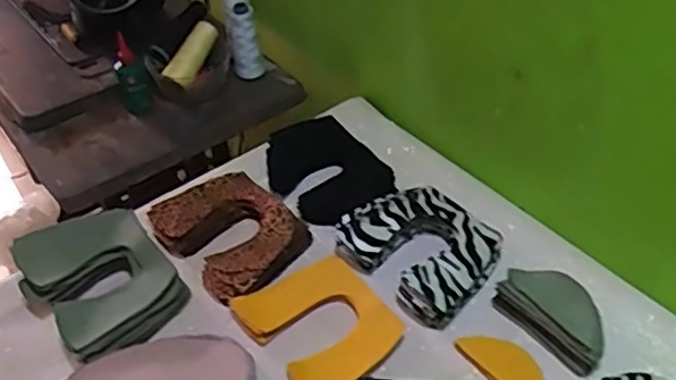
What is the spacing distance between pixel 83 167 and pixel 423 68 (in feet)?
1.646

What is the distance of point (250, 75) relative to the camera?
109.9cm

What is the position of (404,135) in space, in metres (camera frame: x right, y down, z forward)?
(0.094, -0.077, 0.989)

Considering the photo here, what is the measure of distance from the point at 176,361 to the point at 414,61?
0.504m

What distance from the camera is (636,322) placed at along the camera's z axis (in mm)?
731

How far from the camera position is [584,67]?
0.670 meters

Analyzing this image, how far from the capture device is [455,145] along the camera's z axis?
92.9 centimetres

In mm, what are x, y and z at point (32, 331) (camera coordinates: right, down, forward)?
(-328, 152, 736)

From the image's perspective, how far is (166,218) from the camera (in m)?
0.814

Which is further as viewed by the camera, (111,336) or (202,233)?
(202,233)

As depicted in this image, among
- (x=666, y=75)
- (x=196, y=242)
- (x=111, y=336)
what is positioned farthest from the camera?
(x=196, y=242)

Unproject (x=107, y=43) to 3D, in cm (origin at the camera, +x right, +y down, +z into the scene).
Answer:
(-38.0, -24.0, 114.9)

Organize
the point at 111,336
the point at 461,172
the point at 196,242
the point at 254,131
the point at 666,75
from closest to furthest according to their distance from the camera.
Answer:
the point at 666,75 < the point at 111,336 < the point at 196,242 < the point at 461,172 < the point at 254,131

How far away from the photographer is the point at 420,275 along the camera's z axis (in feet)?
2.289

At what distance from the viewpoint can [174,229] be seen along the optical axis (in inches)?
31.48

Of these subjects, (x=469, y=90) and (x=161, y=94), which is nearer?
(x=469, y=90)

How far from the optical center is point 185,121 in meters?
0.998

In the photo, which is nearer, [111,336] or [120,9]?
[111,336]

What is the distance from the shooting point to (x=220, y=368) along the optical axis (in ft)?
2.075

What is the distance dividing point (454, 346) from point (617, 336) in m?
0.170

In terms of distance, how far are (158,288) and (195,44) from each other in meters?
0.459

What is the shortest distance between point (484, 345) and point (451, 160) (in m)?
0.318

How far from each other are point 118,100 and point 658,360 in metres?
0.789
